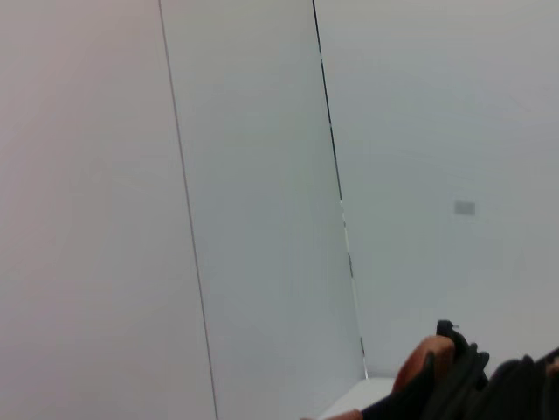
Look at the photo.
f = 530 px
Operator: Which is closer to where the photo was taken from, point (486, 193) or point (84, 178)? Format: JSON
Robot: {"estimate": "point (84, 178)"}
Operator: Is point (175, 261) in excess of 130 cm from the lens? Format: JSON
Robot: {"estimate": false}
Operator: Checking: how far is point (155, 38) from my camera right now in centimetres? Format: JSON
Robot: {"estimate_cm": 58.1}
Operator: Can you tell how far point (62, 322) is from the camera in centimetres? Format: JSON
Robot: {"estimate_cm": 46.1}
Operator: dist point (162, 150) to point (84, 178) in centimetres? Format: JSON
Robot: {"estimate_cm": 10.7}
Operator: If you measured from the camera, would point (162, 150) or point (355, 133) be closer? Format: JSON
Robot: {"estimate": "point (162, 150)"}
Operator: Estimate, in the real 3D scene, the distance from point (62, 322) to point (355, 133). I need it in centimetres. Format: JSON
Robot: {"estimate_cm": 59.3}
